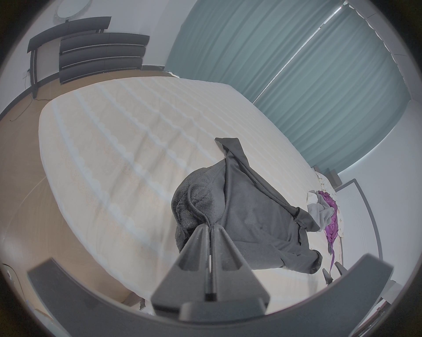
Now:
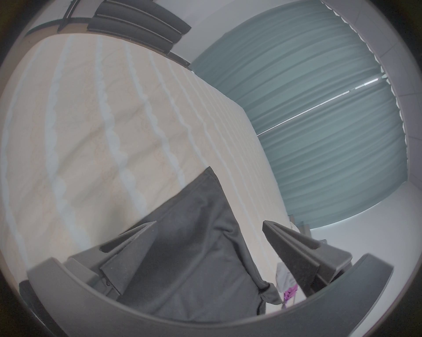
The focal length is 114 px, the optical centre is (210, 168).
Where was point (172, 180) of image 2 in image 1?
[195, 149]
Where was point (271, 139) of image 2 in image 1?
[267, 101]
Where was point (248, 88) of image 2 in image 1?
[227, 64]
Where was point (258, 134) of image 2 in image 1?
[253, 102]
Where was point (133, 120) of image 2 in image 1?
[159, 126]
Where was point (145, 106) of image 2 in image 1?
[160, 116]
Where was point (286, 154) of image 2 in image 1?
[287, 109]
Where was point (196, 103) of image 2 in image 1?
[188, 100]
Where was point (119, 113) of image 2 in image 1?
[149, 125]
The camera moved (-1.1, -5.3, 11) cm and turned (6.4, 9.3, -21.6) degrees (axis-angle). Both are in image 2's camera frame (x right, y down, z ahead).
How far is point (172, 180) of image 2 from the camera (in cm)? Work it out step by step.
In image 1: (195, 149)
Lens distortion: small
Without the rotation = (195, 149) rotated by (-6.4, -9.3, 21.6) degrees = (182, 154)
Shift in y = 154 - 180 = -26 px
Pixels from centre = 154 - 168 = -14 px
Depth = (focal length * move down - pixels from centre * move ahead) / shift = (114 * (-5.3) - (-14) * 11) / (-26) = (-604.2 - (-154)) / (-26) = -450.2 / (-26) = 17.3 cm
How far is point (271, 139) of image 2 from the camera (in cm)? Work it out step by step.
In image 1: (267, 101)
Lens distortion: too large to triangulate
Depth by eye ≈ 132.8 cm
